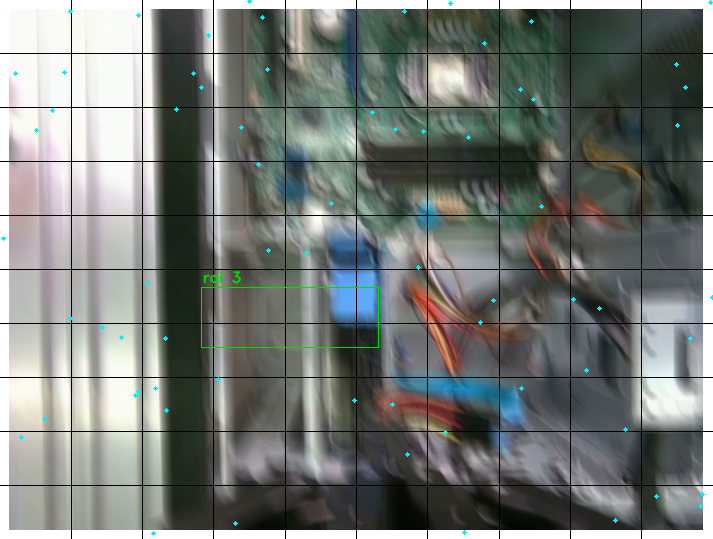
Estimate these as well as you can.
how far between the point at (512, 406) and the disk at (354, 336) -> 7.8 cm
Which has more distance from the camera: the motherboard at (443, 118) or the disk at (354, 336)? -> the motherboard
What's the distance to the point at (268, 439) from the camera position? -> 25.0 cm
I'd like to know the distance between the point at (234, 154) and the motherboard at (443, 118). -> 16.9 cm
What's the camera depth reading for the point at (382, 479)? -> 10.9 cm
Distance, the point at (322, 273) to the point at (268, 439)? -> 10.8 cm
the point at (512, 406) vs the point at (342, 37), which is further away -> the point at (342, 37)
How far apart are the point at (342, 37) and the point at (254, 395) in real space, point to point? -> 30.1 cm
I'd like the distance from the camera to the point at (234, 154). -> 31.3 cm
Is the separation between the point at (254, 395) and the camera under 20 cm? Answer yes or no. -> no
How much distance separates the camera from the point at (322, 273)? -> 21.7 cm
